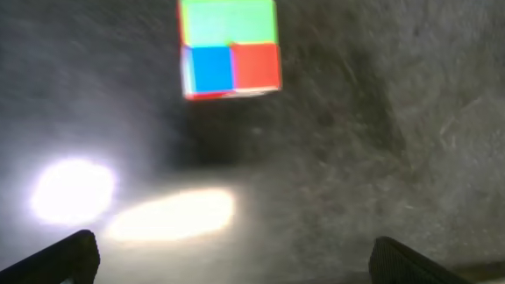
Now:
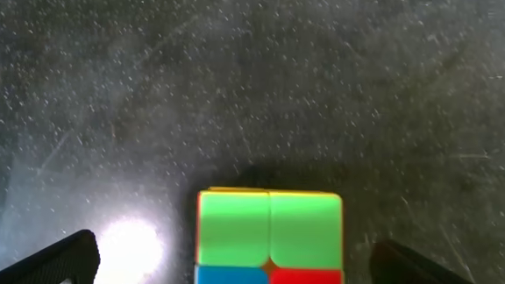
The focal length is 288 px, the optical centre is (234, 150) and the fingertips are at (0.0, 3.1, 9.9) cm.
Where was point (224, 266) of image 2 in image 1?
[204, 47]
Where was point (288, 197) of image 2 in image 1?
out of view
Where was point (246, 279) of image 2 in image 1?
[219, 54]
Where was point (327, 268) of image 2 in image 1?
[267, 42]
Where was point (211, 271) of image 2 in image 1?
[197, 51]
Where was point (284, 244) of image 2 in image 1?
[239, 28]
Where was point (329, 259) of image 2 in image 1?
[268, 36]
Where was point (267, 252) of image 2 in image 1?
[230, 35]
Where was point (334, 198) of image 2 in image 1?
out of view
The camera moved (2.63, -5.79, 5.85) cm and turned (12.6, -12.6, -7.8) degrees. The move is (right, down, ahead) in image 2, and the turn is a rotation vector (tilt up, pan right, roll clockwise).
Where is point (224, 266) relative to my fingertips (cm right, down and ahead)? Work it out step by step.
Match in image 1: (204, 47)
Lens distortion: small
With the camera's turn undone = (204, 47) rotated by (-12.6, 12.6, 7.8) degrees = (277, 115)
Disparity in y = 115 - 266 = -151 px
Pixels from centre = 115 - 150 = -35 px
Depth = (focal length * move down - pixels from centre * move ahead) / disparity = (288 * (-5.79) - (-35) * 5.85) / (-151) = (-1667.52 - (-204.75)) / (-151) = -1462.77 / (-151) = 9.7 cm
Right of the camera = (x - centre x) * depth / focal length = (224 - 234) * 9.7 / 288 = -0.3 cm
Down from the camera = (y - centre y) * depth / focal length = (266 - 150) * 9.7 / 288 = 3.9 cm
Offset = (right, down, depth) - fingertips = (-0.3, 3.9, 9.7) - (0.0, 3.1, 9.9) = (-0.3, 0.8, -0.2) cm
Between the fingers? yes
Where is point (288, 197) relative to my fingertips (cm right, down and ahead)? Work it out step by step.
Match in image 1: out of view, so can't triangulate
Depth by eye ≈ 9.8 cm
Right of the camera = (x - centre x) * depth / focal length = (288 - 234) * 9.8 / 288 = 1.8 cm
Down from the camera = (y - centre y) * depth / focal length = (197 - 150) * 9.8 / 288 = 1.6 cm
Offset = (right, down, depth) - fingertips = (1.8, 1.6, 9.8) - (0.0, 3.1, 9.9) = (1.8, -1.5, -0.1) cm
Between the fingers? maybe
